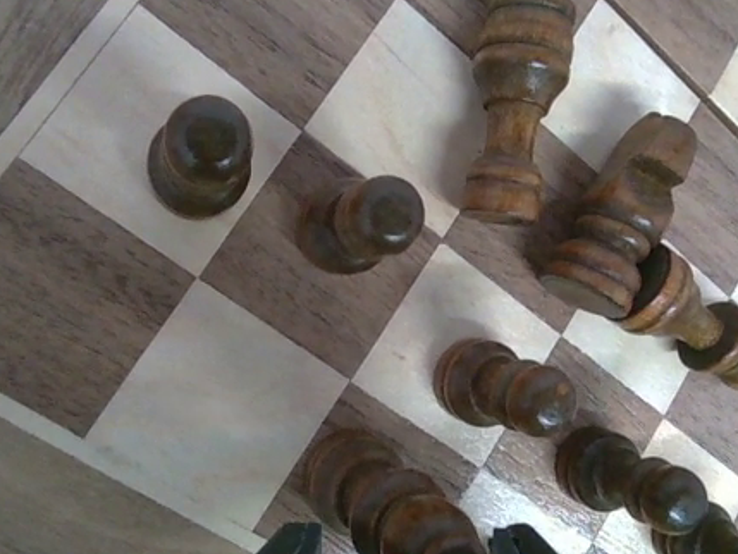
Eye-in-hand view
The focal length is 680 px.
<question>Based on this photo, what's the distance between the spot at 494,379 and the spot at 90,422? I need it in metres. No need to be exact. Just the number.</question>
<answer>0.06</answer>
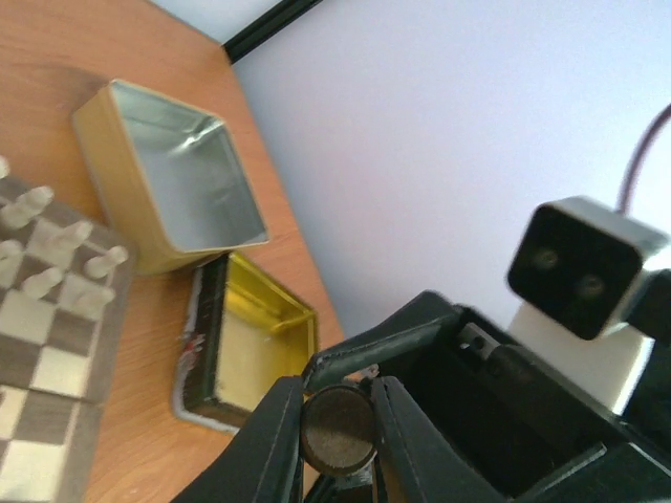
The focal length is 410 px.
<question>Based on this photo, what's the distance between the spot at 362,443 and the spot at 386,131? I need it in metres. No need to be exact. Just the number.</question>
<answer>0.72</answer>
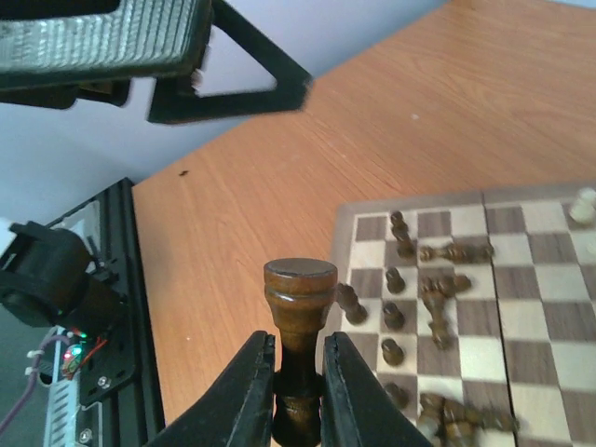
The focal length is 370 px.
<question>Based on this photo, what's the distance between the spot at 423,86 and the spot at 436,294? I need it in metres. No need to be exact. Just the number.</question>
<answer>0.35</answer>
